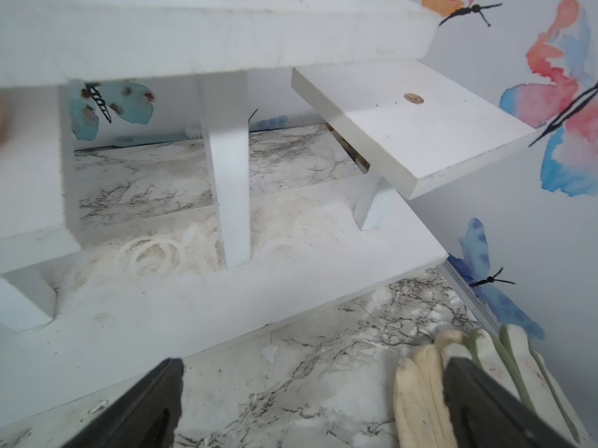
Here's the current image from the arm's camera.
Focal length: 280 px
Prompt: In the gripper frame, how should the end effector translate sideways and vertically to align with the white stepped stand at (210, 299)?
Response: Left 8.8 cm, down 8.3 cm.

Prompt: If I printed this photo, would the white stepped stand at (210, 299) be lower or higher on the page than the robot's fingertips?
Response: Higher.

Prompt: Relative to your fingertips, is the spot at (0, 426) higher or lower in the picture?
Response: Lower.

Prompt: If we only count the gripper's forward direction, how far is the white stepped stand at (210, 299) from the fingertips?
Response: 13.0 cm.

